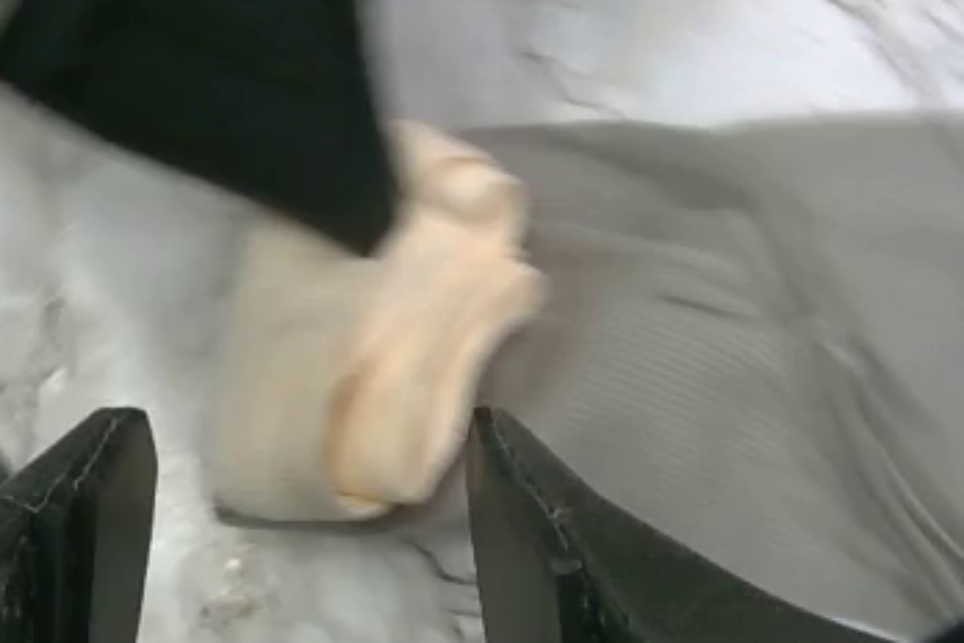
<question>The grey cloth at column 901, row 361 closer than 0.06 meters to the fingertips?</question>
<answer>no</answer>
